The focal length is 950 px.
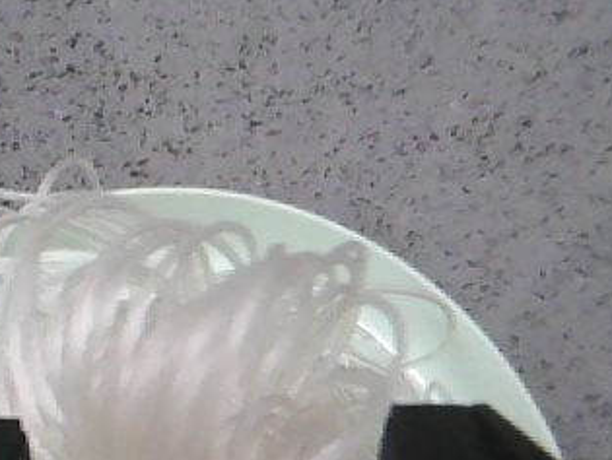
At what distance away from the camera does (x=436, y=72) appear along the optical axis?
0.292 m

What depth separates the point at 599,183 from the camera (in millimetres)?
281

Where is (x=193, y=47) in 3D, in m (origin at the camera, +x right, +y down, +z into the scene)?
(-0.034, -0.055, 0.287)

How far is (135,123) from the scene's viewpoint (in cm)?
27.4

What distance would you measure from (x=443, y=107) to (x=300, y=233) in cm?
6.9

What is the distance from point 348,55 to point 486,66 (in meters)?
0.041

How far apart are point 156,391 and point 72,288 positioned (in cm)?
3.9

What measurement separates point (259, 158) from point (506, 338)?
0.082 meters

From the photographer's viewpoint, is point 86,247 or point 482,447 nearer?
point 482,447

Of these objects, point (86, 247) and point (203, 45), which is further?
point (203, 45)

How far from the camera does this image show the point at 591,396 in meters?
0.252

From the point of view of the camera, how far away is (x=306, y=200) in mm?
269

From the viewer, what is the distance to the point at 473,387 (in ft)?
0.780

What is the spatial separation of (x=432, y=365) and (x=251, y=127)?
0.086 metres

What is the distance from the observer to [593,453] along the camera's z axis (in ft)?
0.807

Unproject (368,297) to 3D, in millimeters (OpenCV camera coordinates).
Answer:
(15, 17, 243)

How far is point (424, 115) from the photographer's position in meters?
0.285

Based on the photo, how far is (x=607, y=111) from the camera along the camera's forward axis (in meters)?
0.292

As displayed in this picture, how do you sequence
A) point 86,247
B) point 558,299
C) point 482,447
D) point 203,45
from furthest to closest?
point 203,45 > point 558,299 > point 86,247 > point 482,447

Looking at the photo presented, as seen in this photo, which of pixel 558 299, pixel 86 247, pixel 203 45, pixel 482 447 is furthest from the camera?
pixel 203 45

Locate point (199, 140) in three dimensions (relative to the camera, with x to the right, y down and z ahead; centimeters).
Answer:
(-3.1, -2.6, 27.4)

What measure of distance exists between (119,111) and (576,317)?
13.7 centimetres
